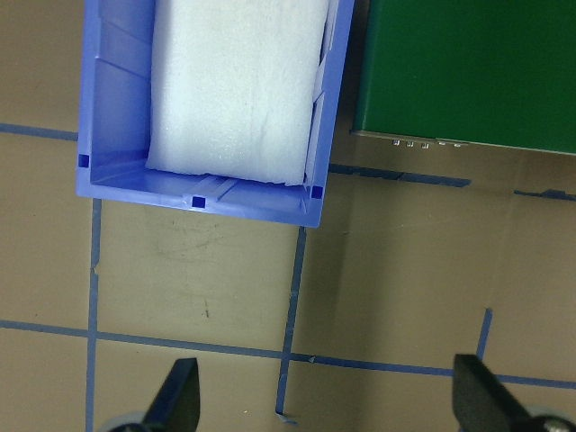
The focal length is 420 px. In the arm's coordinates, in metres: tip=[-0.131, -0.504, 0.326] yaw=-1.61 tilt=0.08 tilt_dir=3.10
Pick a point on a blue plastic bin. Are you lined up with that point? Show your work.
Blue plastic bin: pixel (119, 26)
Where the gripper would land: (301, 214)
Offset right in the picture ~ -0.152 m
Offset up in the picture ~ 0.180 m
Picture right, in the arm's axes = (cos(yaw), sin(yaw)) = (cos(-1.61), sin(-1.61)) = (-0.039, -0.999)
Picture up, in the arm's axes = (-sin(yaw), cos(yaw)) = (0.999, -0.039)
Move = offset right * picture right + offset up * picture up = -0.152 * (-0.039, -0.999) + 0.180 * (0.999, -0.039) = (0.186, 0.145) m
Target = tip + move = (-0.131, -0.504) + (0.186, 0.145) = (0.055, -0.359) m
Length of the move = sqrt(0.186**2 + 0.145**2) = 0.236 m
Lined up (within 0.02 m)? 0.236 >= 0.02, so no
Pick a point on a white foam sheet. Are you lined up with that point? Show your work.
White foam sheet: pixel (235, 62)
Where the gripper would land: (301, 214)
Offset right in the picture ~ -0.065 m
Offset up in the picture ~ 0.162 m
Picture right, in the arm's axes = (cos(yaw), sin(yaw)) = (cos(-1.61), sin(-1.61)) = (-0.039, -0.999)
Picture up, in the arm's axes = (-sin(yaw), cos(yaw)) = (0.999, -0.039)
Move = offset right * picture right + offset up * picture up = -0.065 * (-0.039, -0.999) + 0.162 * (0.999, -0.039) = (0.164, 0.059) m
Target = tip + move = (-0.131, -0.504) + (0.164, 0.059) = (0.033, -0.445) m
Length of the move = sqrt(0.164**2 + 0.059**2) = 0.174 m
Lined up (within 0.02 m)? 0.174 >= 0.02, so no
